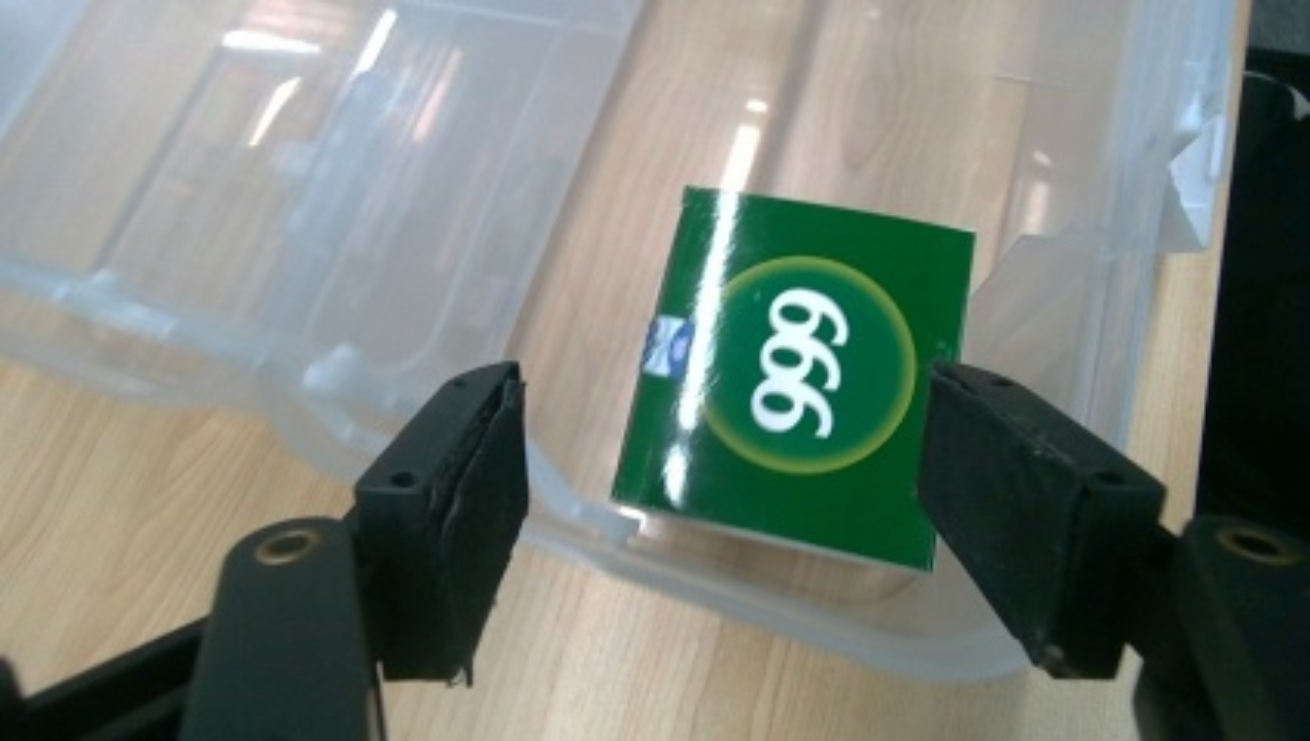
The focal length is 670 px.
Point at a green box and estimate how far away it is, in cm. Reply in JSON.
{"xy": [807, 322], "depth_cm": 16.6}
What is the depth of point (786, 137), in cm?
26.7
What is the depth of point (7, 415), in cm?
27.6
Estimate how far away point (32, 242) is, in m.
0.308
